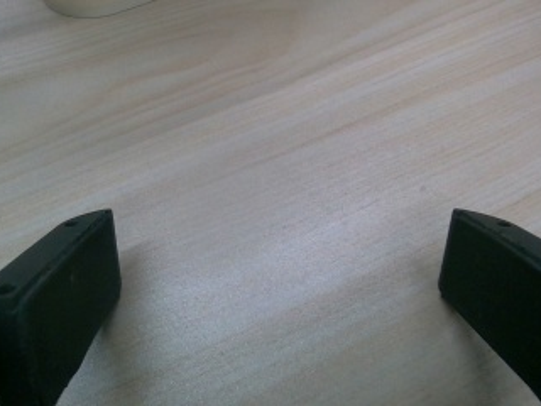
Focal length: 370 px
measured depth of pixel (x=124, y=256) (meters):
0.10
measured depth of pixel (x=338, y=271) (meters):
0.11
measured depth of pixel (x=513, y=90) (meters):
0.14
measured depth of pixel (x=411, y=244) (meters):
0.11
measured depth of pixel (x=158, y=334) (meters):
0.09
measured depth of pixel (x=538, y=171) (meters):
0.13
